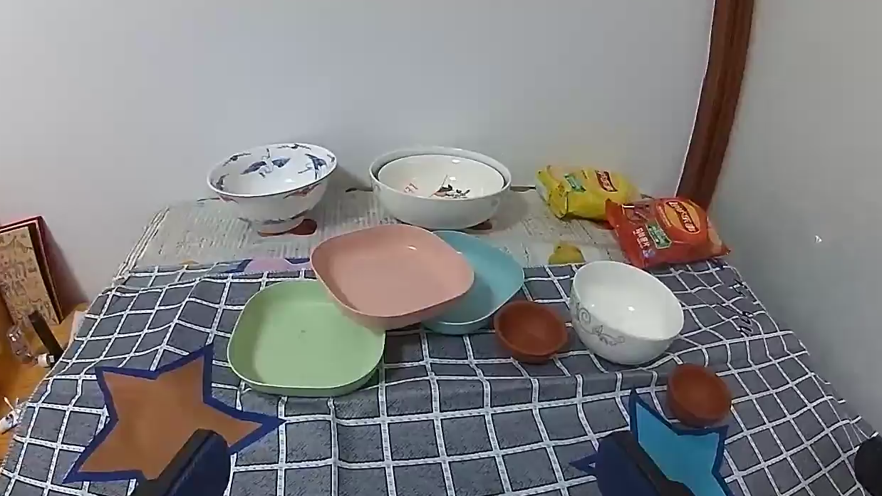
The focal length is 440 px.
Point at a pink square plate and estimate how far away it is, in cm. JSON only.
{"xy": [395, 275], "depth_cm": 44.8}
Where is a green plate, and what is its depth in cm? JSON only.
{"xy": [292, 340], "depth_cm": 41.7}
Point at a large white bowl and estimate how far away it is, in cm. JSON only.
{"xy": [625, 313], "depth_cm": 43.4}
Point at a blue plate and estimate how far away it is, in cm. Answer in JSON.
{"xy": [498, 281], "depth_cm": 48.1}
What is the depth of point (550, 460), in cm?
32.1
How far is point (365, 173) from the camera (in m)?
0.680
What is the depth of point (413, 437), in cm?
33.7
